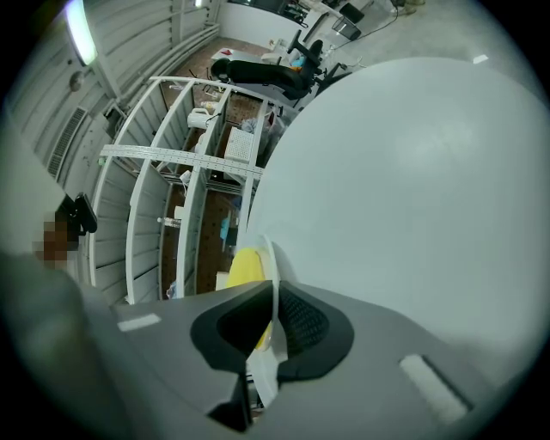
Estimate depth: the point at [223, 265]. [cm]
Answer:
~144.5 centimetres
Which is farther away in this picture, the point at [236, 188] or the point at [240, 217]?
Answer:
The point at [236, 188]
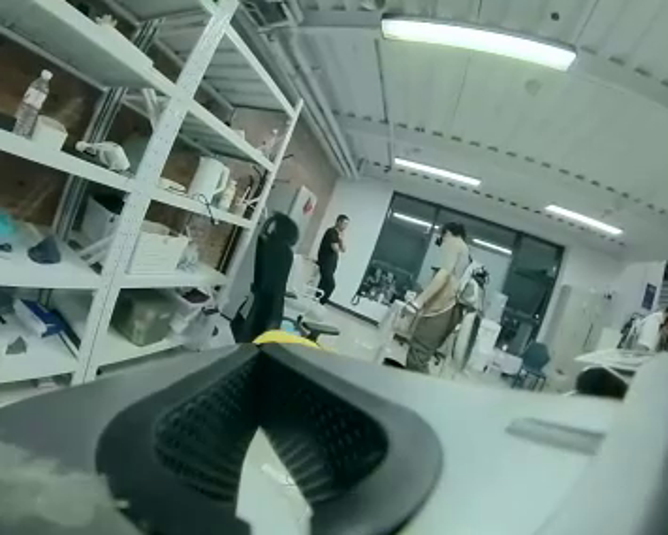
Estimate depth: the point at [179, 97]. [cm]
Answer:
~86.2 centimetres
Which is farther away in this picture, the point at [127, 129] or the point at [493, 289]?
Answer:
The point at [493, 289]
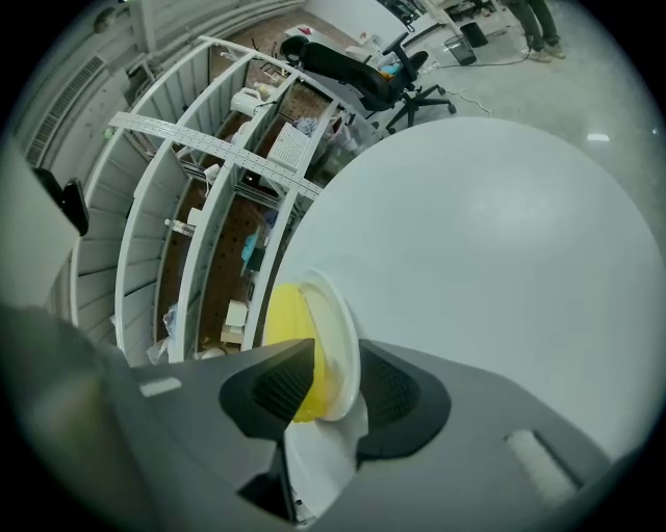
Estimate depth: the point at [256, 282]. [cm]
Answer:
~92.8 centimetres
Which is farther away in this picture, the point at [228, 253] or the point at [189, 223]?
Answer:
The point at [228, 253]
